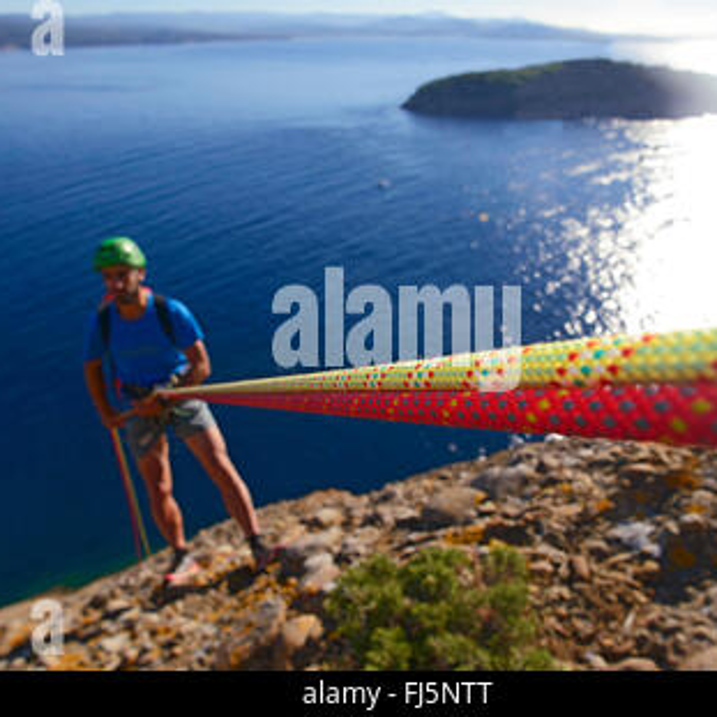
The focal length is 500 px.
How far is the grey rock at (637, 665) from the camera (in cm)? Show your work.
Edge pixels: (610, 666), (659, 668)
Physical span ≈ 34.8 cm
Span in the image = √((659 − 610)² + (668 − 666)²) = 49 px
Distance = focal length × physical span / span in the image = 500 × 34.8 / 49 = 355.1 cm
